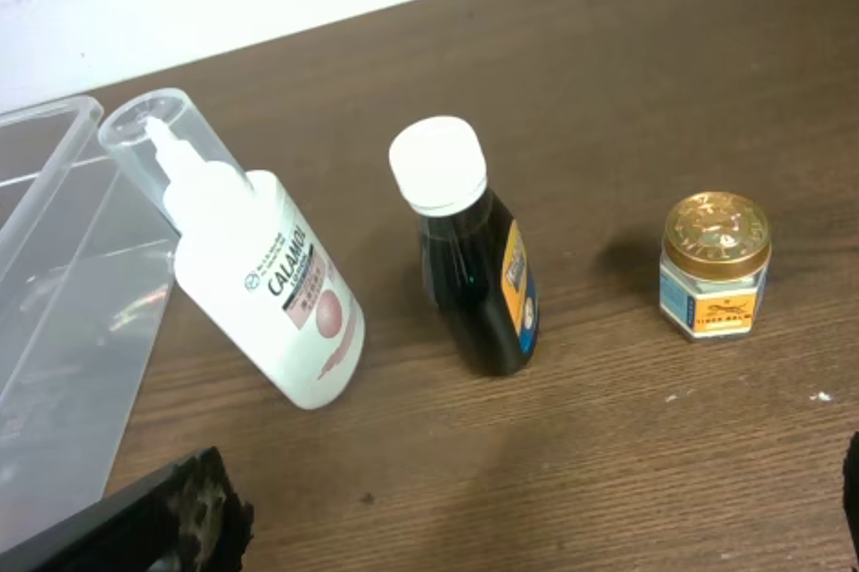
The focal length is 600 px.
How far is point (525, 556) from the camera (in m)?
0.209
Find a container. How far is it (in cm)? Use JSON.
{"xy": [713, 258], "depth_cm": 21.7}
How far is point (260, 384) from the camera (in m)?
0.285
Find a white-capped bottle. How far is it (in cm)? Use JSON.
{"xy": [254, 267], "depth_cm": 21.1}
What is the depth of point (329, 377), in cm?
25.8
